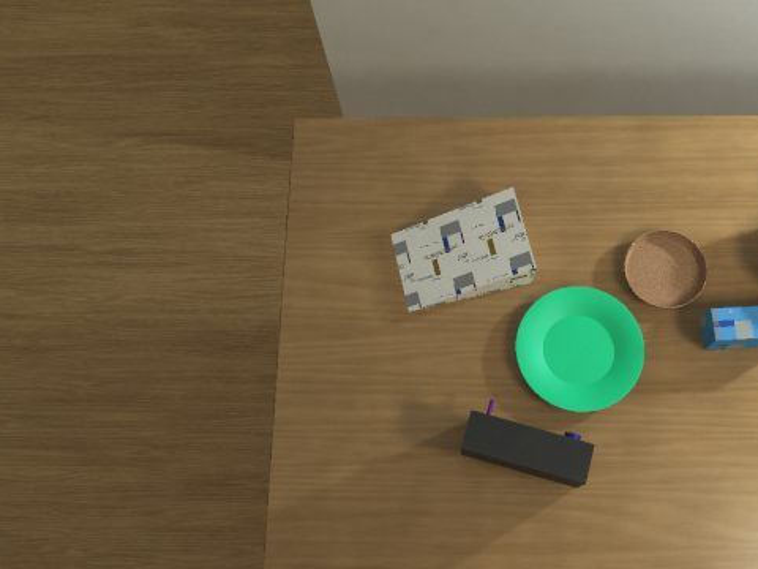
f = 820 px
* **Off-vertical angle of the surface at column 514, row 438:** 90 degrees
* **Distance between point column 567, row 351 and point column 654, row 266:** 169mm
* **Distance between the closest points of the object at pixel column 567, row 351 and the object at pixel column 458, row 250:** 27mm
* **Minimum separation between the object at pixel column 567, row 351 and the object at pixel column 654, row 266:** 22mm
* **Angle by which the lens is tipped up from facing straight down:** 18 degrees
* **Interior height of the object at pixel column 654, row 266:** 16mm
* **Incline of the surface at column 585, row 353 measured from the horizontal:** 0 degrees
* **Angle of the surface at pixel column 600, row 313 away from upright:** 68 degrees
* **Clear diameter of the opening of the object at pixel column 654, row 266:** 106mm
